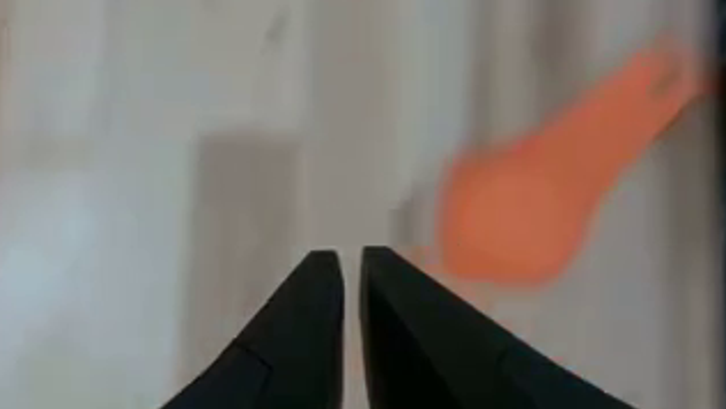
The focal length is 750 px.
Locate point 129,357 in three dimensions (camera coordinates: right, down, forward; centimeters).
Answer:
(-10.0, 6.6, 31.5)

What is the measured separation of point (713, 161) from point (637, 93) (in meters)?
0.046

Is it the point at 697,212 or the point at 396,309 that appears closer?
the point at 396,309

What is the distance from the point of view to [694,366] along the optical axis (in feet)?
1.140

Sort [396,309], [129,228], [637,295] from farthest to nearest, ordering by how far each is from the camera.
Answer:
[637,295]
[129,228]
[396,309]

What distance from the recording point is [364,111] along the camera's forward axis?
33.6cm

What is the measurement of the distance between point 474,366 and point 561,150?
288 mm

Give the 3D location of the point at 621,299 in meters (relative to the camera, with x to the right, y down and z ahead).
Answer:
(0.112, 0.041, 0.345)

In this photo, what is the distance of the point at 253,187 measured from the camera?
32.7cm

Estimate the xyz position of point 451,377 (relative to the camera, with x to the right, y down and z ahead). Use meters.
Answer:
(0.008, 0.016, 0.070)

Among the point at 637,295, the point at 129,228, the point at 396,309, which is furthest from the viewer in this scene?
the point at 637,295

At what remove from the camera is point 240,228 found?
1.066ft

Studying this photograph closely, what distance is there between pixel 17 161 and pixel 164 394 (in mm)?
120

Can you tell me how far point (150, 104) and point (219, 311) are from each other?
9.7cm

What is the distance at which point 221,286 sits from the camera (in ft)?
1.057

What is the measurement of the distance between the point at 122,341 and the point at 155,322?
0.016m

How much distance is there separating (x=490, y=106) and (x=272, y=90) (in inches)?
3.91

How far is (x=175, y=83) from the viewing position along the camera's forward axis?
326 millimetres

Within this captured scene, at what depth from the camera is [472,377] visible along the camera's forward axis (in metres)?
0.069

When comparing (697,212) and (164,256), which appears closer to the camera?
(164,256)

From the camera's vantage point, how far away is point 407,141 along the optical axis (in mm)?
338

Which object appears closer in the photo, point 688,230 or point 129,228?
point 129,228

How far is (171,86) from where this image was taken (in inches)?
12.82
